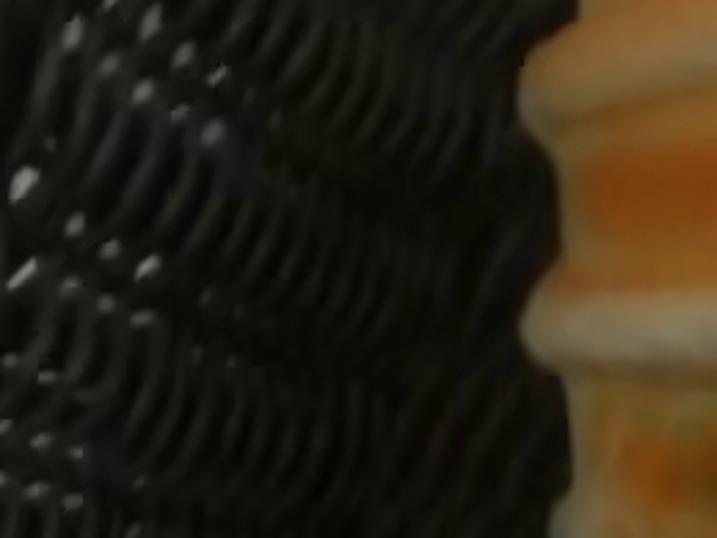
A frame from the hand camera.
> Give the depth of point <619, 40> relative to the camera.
12.5 centimeters
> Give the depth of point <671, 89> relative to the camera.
12.1 centimeters
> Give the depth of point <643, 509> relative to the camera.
12.6 centimeters
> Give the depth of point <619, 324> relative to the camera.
12.4 centimeters
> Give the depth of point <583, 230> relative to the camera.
13.0 centimeters
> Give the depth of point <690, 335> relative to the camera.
11.9 centimeters
